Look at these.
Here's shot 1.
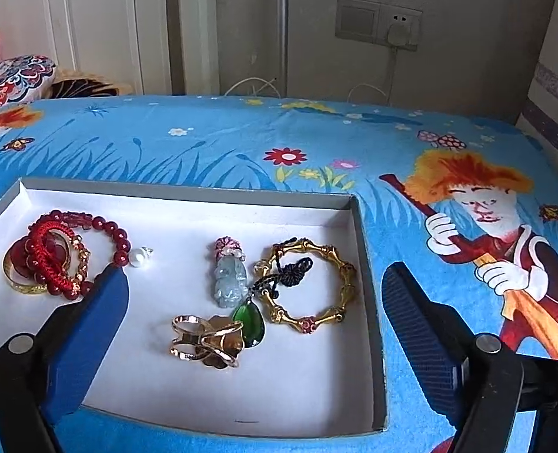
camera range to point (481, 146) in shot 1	39 cm
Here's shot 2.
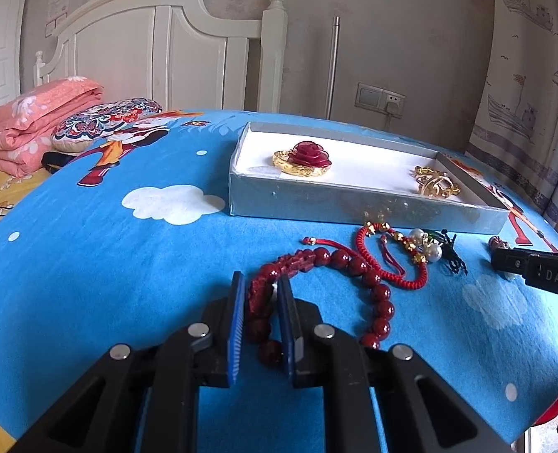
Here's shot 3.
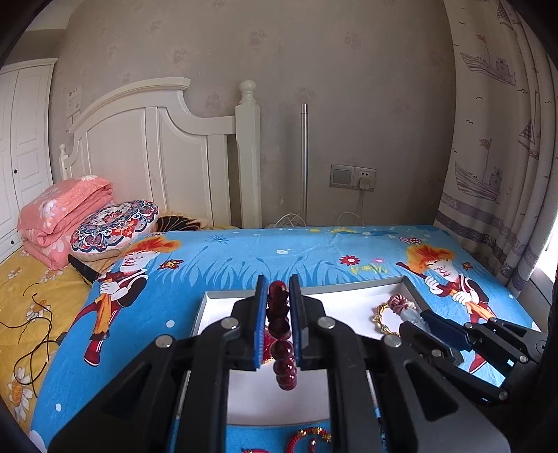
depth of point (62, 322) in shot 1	8 cm
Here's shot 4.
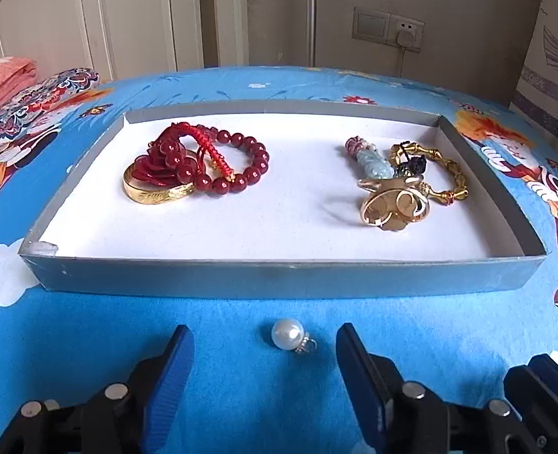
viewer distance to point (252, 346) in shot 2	10 cm
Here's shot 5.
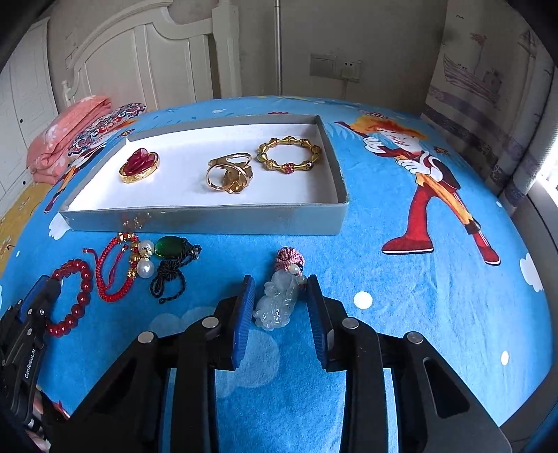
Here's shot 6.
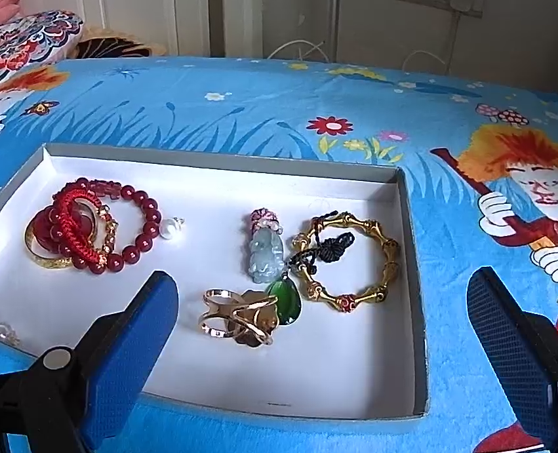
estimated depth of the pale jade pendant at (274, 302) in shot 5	11 cm
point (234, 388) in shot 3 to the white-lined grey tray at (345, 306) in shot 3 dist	17 cm
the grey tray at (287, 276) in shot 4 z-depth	13 cm
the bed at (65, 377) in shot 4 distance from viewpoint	11 cm
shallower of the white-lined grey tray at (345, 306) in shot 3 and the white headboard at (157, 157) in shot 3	the white-lined grey tray
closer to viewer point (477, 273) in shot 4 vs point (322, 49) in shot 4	point (477, 273) in shot 4
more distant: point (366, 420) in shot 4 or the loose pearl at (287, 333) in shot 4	the loose pearl at (287, 333) in shot 4
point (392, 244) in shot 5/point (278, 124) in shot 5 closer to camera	point (392, 244) in shot 5
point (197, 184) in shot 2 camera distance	22 cm
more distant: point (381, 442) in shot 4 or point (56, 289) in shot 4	point (56, 289) in shot 4
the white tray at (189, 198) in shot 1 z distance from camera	27 cm
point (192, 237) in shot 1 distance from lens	26 cm
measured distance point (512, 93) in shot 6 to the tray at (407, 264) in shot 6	34 cm
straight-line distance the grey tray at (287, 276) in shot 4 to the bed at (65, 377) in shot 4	12 cm
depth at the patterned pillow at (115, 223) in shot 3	55 cm
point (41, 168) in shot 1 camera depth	33 cm
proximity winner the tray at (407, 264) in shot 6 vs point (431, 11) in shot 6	the tray at (407, 264) in shot 6
